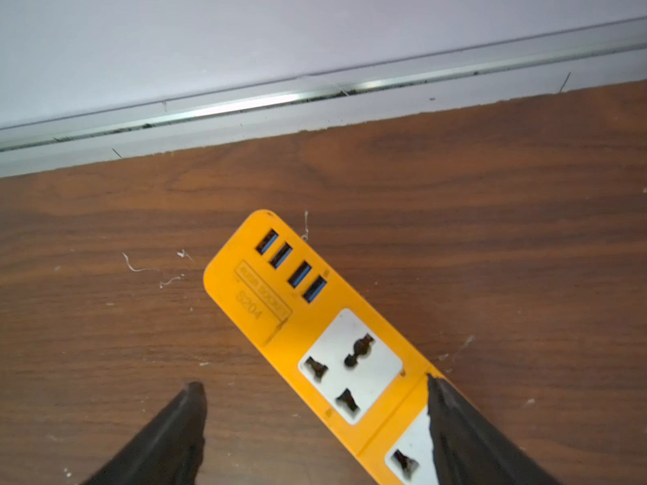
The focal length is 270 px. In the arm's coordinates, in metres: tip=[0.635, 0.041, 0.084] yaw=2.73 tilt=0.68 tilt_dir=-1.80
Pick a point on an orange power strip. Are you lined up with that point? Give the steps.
Orange power strip: pixel (309, 318)
Where the gripper would land if lowered straight down: (316, 384)
Error right in the picture ≈ -0.003 m
Error up in the picture ≈ 0.025 m
Picture right, in the arm's axes = (cos(yaw), sin(yaw)) = (cos(2.73), sin(2.73)) = (-0.916, 0.400)
Picture up, in the arm's axes = (-sin(yaw), cos(yaw)) = (-0.400, -0.916)
Move = error right * picture right + error up * picture up = -0.003 * (-0.916, 0.400) + 0.025 * (-0.400, -0.916) = (-0.007, -0.024) m
New position = tip + move = (0.635, 0.041) + (-0.007, -0.024) = (0.628, 0.017) m
Length of the move = sqrt((-0.007)^2 + (-0.024)^2) = 0.025 m
Lined up (within 0.02 m)? 0.025 >= 0.02, so no
